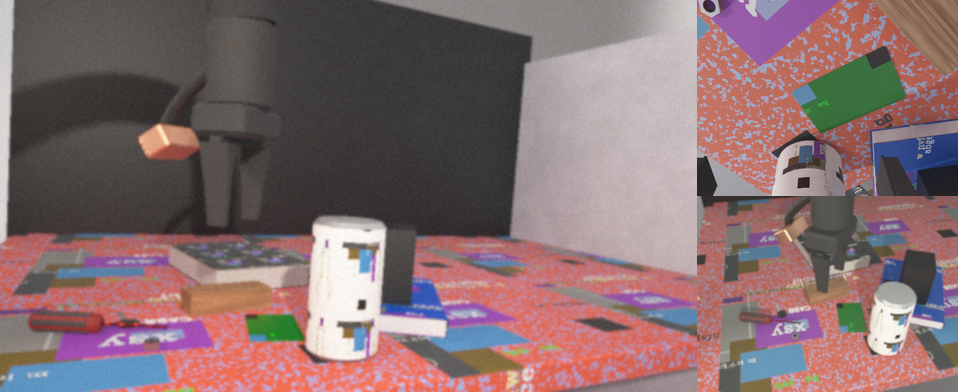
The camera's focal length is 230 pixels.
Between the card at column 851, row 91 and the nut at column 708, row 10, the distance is 124mm.
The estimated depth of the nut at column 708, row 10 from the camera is 154mm.
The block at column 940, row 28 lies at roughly 149mm from the camera.
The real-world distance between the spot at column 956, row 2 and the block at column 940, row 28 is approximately 16mm.
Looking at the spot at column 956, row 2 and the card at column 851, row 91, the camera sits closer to the spot at column 956, row 2.
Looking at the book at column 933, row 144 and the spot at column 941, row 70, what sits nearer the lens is the spot at column 941, row 70.
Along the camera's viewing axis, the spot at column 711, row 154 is 232mm out.
